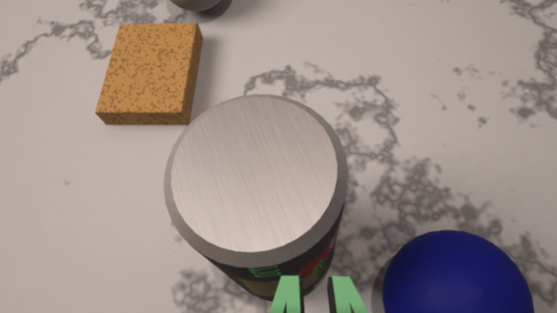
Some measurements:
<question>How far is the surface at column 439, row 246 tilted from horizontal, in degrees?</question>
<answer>43°</answer>
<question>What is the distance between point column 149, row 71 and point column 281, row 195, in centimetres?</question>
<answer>20cm</answer>
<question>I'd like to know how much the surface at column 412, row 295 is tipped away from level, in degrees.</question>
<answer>50°</answer>
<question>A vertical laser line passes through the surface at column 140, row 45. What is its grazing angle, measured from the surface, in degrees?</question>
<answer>90°</answer>
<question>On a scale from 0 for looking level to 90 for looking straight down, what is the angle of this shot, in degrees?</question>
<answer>65°</answer>
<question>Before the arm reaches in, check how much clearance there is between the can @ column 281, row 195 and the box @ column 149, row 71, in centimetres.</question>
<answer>8cm</answer>
